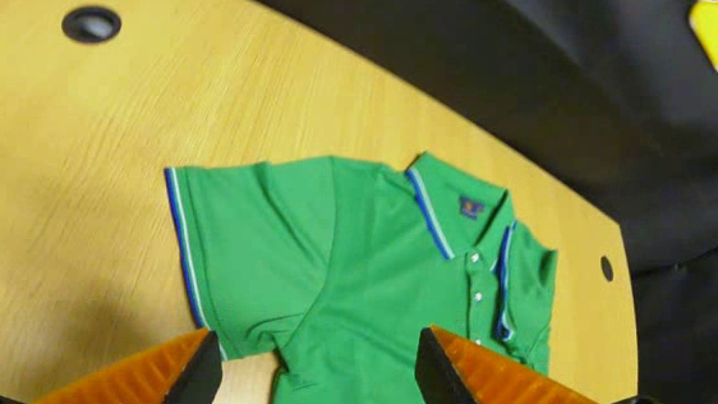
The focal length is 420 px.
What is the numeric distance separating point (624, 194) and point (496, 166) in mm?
332

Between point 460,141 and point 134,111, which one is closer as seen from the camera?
point 134,111

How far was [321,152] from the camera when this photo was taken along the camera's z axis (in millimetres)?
360

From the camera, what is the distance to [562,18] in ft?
1.18

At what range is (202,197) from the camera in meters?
0.27

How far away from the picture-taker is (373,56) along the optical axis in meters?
0.44

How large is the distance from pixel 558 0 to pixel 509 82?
0.455ft

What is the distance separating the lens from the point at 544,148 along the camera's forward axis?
0.56 meters

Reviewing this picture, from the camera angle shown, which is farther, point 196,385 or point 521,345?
point 521,345

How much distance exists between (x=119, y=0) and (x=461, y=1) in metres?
0.34

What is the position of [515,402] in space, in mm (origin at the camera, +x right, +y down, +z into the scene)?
(44, 64, 96)

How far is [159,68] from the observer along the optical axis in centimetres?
29.6

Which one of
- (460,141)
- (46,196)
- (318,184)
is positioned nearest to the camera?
(46,196)

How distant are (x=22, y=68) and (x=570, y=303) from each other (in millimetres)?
674

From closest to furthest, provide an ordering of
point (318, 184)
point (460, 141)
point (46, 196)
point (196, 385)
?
point (196, 385), point (46, 196), point (318, 184), point (460, 141)

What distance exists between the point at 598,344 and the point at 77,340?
2.077 feet

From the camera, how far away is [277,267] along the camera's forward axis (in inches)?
11.00

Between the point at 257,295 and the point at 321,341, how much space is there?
0.06 meters

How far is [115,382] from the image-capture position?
0.10 meters

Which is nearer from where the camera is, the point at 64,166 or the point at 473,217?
the point at 64,166

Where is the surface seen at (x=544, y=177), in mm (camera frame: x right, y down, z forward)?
(297, -40, 603)

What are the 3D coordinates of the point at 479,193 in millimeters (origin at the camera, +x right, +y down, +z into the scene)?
(139, -9, 454)

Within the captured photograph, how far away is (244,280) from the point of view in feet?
0.85
